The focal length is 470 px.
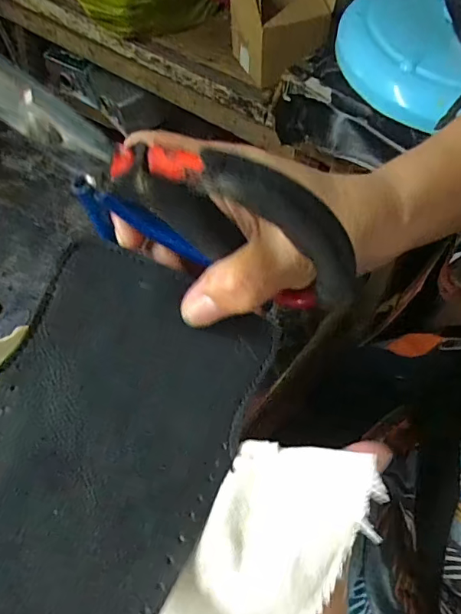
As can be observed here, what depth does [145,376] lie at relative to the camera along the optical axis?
0.594ft

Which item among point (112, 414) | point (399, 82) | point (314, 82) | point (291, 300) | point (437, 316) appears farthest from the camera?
point (437, 316)

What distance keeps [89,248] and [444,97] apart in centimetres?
46.0

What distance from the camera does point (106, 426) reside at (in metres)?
0.169

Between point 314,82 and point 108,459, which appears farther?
point 314,82

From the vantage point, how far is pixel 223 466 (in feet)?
0.573

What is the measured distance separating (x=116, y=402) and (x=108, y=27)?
1.032 meters

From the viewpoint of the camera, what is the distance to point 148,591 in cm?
14.3

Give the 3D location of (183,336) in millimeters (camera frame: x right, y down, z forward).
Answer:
(-18, 13, 190)

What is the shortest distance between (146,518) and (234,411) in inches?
2.01

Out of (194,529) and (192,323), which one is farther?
(192,323)

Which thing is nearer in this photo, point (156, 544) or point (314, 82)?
point (156, 544)

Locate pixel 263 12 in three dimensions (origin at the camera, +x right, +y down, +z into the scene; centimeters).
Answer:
(5.6, -46.5, 77.6)

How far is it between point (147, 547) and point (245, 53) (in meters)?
0.895

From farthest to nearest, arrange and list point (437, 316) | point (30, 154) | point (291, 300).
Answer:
point (437, 316)
point (30, 154)
point (291, 300)

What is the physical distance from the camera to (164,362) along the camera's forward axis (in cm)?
18.5

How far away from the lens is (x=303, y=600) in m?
0.152

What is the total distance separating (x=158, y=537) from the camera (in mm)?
154

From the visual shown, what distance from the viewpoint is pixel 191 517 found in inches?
6.34

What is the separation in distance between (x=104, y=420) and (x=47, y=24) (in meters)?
1.252

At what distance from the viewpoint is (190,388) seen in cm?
18.5

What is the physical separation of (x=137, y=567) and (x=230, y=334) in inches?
3.61

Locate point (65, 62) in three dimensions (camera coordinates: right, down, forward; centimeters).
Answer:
(-40.4, -60.0, 123.2)
